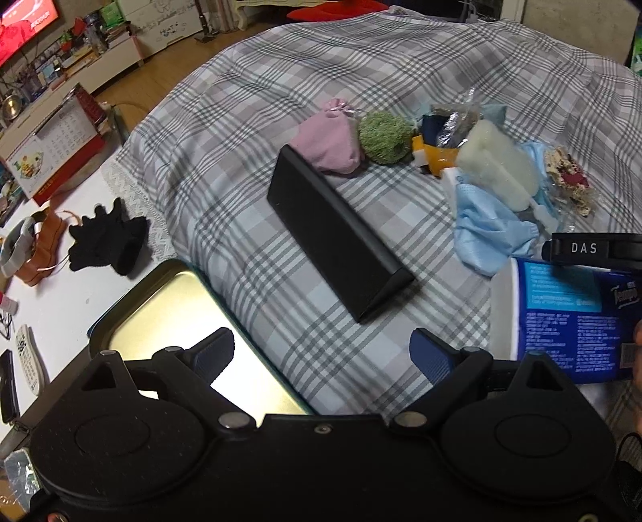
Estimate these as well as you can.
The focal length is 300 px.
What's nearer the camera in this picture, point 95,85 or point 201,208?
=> point 201,208
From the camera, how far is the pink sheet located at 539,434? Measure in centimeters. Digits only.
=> No pink sheet in view
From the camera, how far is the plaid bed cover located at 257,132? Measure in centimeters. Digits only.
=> 36
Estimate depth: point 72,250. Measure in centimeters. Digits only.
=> 42
